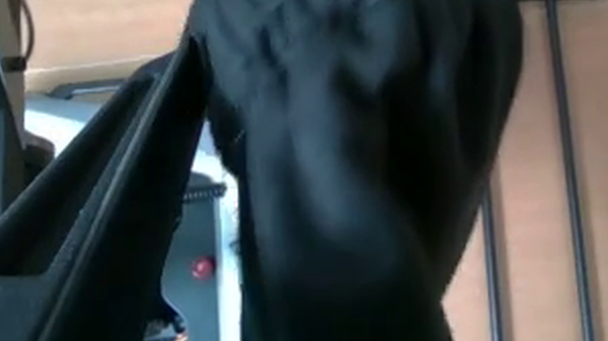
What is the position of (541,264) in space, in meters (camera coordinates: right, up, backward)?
(0.462, -0.185, -1.242)

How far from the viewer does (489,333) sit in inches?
48.45

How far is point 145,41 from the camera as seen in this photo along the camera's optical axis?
1316 mm

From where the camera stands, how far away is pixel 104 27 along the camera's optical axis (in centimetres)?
132.4

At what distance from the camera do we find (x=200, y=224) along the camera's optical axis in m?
1.01

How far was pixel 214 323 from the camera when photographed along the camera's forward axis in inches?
38.69

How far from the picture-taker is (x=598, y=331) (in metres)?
1.22

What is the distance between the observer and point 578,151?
1272 millimetres

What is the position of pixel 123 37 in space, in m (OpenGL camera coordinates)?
(-0.349, 0.263, -1.321)

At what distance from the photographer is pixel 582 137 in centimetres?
127.5

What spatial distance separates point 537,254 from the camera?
1247mm
